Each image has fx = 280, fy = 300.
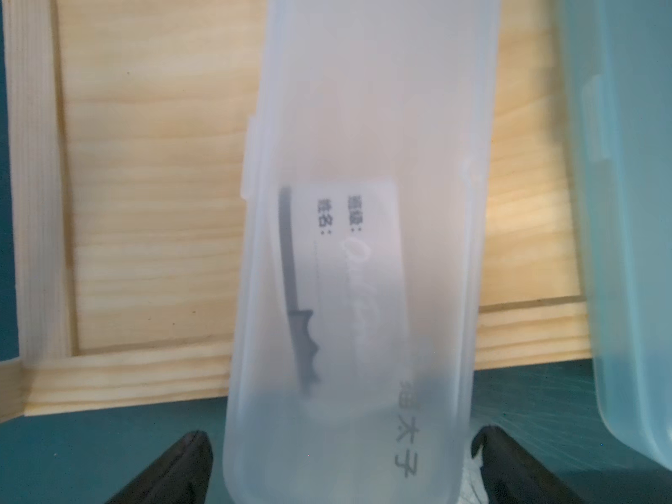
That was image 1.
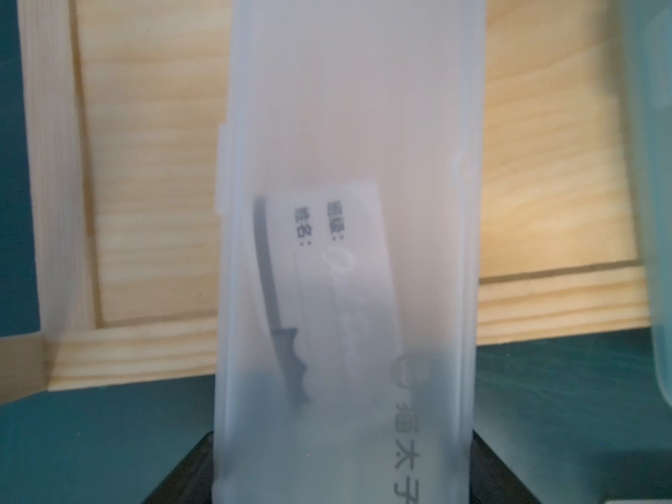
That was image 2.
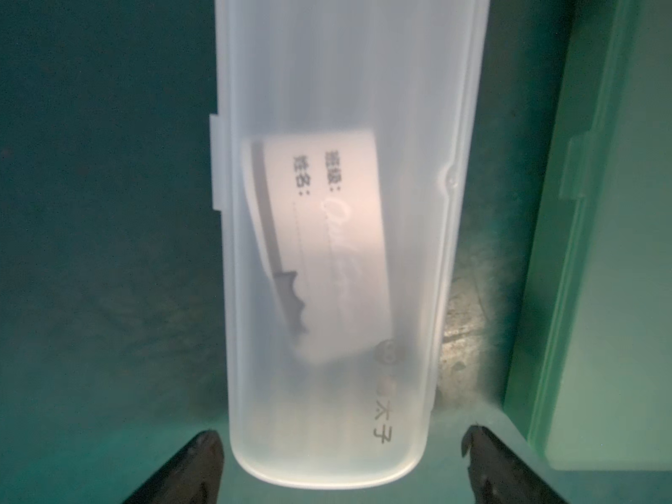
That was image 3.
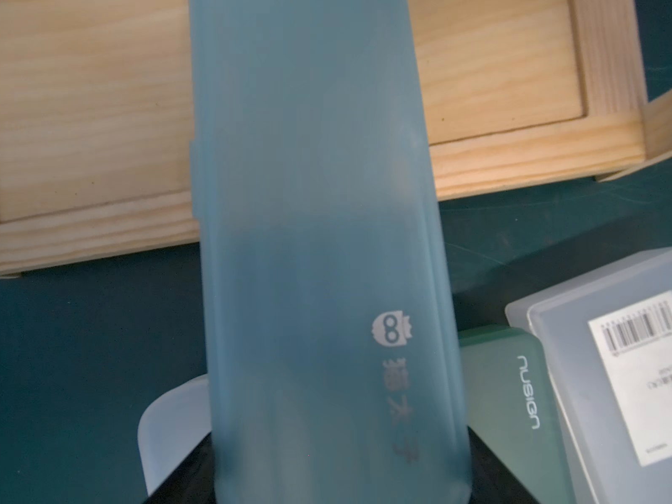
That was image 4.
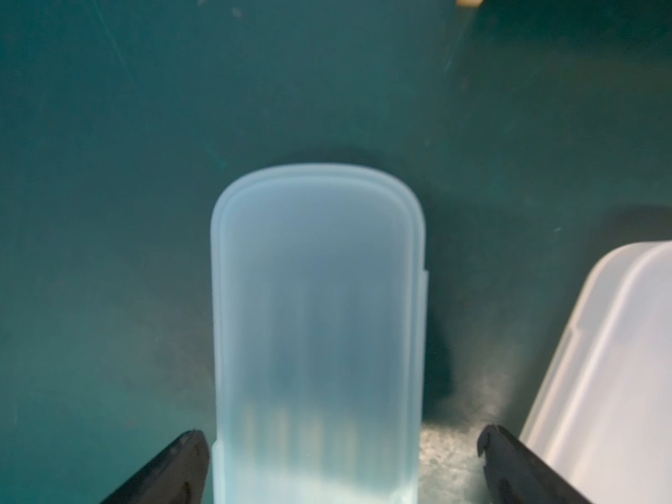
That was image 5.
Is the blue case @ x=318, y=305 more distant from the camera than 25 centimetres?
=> No
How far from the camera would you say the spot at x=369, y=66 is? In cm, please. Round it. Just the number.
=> 10
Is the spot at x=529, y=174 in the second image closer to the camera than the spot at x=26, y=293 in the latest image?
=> Yes
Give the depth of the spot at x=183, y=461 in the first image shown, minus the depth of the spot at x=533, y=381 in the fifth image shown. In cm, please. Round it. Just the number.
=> -2
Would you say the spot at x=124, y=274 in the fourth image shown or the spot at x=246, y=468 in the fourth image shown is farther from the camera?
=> spot at x=124, y=274 in the fourth image shown
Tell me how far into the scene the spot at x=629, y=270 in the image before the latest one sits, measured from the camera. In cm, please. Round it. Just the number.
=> 10
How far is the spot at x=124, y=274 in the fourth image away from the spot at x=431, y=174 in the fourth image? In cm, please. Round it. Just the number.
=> 15
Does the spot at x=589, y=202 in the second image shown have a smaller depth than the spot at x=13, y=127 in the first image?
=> Yes
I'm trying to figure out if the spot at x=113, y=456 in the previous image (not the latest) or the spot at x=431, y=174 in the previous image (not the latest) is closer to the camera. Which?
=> spot at x=431, y=174 in the previous image (not the latest)
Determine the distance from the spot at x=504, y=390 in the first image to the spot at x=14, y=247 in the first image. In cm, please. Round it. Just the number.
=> 21
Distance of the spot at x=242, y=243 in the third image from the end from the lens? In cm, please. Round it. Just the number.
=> 9
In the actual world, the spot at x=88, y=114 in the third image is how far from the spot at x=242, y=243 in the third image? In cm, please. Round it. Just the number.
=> 7
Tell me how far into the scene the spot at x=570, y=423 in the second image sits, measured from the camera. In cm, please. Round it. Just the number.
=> 11
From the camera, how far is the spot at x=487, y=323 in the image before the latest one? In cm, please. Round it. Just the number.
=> 13
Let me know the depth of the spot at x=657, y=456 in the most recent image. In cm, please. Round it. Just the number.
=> 9
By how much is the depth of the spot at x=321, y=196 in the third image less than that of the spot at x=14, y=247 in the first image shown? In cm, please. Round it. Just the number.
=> 3
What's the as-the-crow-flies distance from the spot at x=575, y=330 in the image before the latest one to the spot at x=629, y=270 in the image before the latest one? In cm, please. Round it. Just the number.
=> 3
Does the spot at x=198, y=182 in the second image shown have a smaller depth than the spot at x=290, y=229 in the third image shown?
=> No
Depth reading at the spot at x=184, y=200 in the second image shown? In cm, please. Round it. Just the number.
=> 11
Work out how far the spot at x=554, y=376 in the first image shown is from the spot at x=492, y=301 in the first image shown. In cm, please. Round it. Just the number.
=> 5
